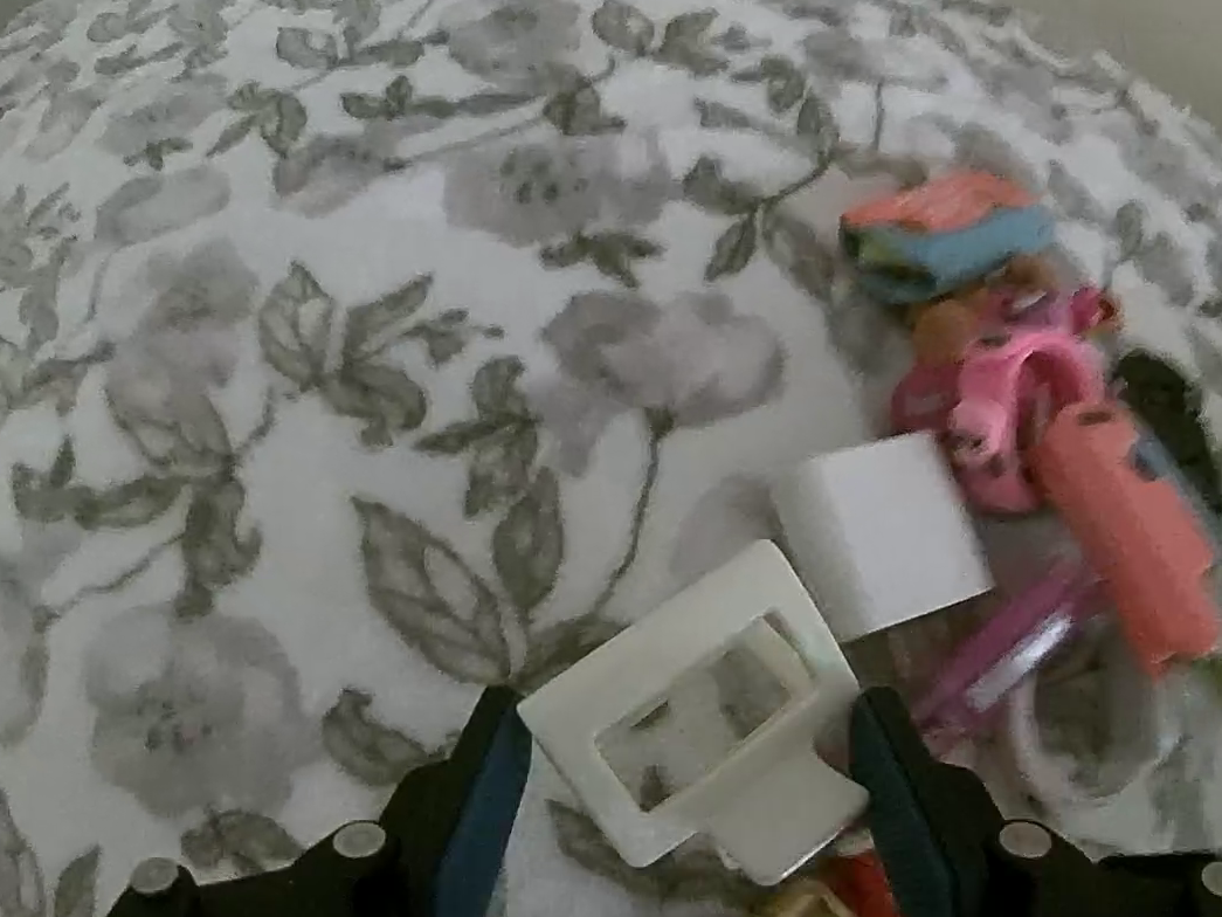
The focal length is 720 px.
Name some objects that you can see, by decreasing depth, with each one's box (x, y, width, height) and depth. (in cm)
- red plastic object: [842, 171, 195, 61]; 21.0 cm
- orange and blue cloth: [841, 171, 213, 134]; 19.9 cm
- red plastic object: [890, 360, 70, 74]; 18.1 cm
- white cube: [772, 432, 222, 209]; 16.0 cm
- pink plastic toy: [946, 330, 159, 182]; 15.6 cm

